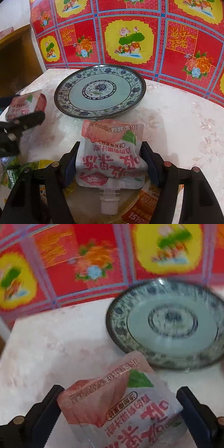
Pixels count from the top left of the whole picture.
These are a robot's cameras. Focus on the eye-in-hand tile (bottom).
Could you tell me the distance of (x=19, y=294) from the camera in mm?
275

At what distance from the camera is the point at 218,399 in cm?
10.3

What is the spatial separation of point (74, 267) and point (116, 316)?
13.7 cm

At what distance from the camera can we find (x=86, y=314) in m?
0.213

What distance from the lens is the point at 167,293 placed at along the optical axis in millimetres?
201

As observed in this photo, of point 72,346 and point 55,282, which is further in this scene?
point 55,282

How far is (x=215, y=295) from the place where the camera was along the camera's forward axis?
17.2 centimetres

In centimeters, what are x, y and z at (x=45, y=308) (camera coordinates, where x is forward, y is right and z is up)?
(29.7, -13.3, 5.6)

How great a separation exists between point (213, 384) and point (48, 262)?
0.286 m

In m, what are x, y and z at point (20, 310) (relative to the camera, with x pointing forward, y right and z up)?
(0.299, -0.197, 0.057)

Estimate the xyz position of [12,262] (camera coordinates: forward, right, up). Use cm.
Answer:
(22.4, -18.2, 13.5)

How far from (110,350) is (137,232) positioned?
0.185 metres

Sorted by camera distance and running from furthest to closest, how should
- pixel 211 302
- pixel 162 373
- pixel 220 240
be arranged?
pixel 220 240, pixel 211 302, pixel 162 373

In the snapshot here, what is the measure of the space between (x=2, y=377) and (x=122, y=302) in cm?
18.3

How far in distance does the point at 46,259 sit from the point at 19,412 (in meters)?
0.232

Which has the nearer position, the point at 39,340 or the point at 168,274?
the point at 39,340

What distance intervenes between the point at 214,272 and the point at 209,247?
0.055 metres

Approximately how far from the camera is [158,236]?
8.26 inches

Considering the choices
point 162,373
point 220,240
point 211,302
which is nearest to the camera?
point 162,373

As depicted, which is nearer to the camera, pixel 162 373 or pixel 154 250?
pixel 162 373

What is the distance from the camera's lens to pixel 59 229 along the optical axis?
19.7 cm

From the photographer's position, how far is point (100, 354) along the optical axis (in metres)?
0.160

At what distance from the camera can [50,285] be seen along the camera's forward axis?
268 millimetres
